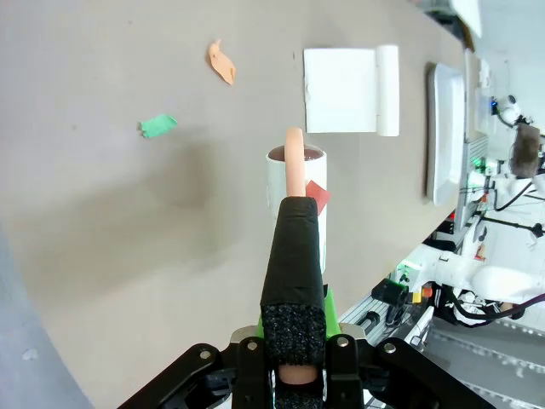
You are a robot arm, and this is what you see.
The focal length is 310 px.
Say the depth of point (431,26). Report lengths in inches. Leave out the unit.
23.6
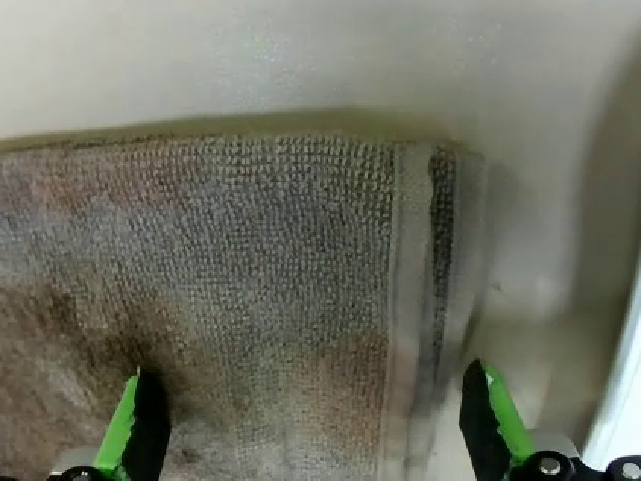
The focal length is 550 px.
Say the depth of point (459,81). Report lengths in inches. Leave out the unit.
4.5
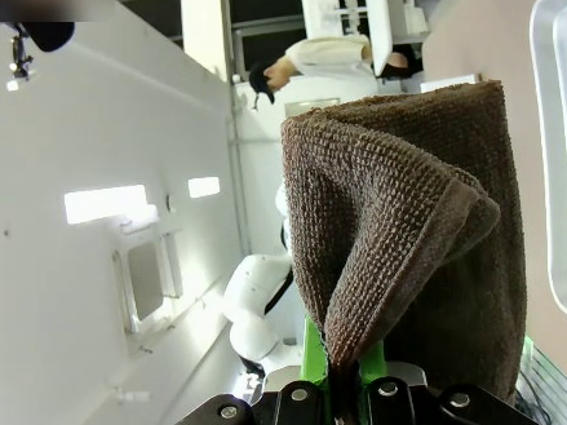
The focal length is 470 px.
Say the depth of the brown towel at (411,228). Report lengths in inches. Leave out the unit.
4.2
